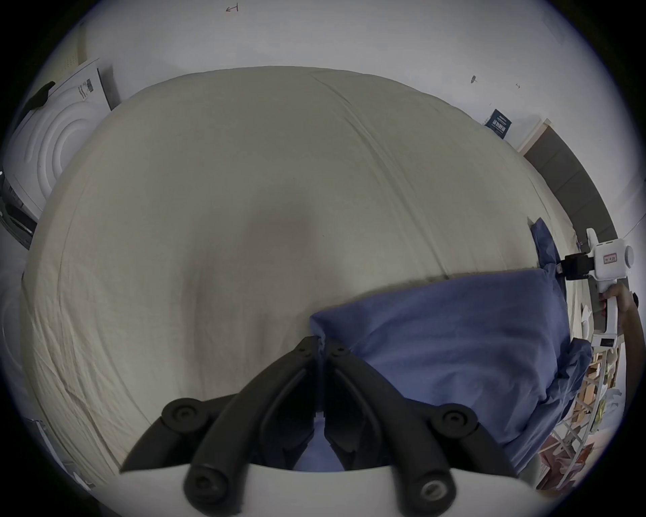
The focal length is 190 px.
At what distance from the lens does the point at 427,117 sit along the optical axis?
12.40 inches

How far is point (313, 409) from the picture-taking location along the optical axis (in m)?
0.083

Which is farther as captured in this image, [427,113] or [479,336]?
[427,113]

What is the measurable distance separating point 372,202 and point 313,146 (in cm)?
9.8

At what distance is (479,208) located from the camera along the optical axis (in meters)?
0.204

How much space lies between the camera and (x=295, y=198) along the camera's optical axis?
158mm

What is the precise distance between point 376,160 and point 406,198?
0.201ft

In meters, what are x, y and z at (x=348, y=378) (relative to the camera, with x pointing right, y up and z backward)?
(0.010, -0.049, -0.069)

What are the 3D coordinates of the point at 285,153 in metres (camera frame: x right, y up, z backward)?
(-0.040, 0.112, -0.181)

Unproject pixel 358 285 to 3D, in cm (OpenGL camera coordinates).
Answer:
(2.5, -1.9, -13.6)

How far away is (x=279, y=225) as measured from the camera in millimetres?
145

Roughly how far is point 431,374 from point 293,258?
5.49 inches

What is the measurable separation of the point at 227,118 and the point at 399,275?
0.985ft

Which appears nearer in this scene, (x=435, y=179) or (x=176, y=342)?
(x=176, y=342)

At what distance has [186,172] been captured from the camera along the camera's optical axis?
0.511 feet

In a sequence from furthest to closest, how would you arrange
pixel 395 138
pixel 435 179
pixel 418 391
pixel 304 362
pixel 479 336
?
pixel 395 138, pixel 435 179, pixel 479 336, pixel 418 391, pixel 304 362

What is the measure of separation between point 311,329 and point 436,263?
12.4cm

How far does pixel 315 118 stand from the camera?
222mm

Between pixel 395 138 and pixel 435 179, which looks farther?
pixel 395 138

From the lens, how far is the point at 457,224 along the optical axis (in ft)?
0.592

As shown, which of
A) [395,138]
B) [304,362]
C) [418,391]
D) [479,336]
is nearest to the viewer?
[304,362]

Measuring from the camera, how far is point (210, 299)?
0.382ft

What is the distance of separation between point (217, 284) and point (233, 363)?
55 mm
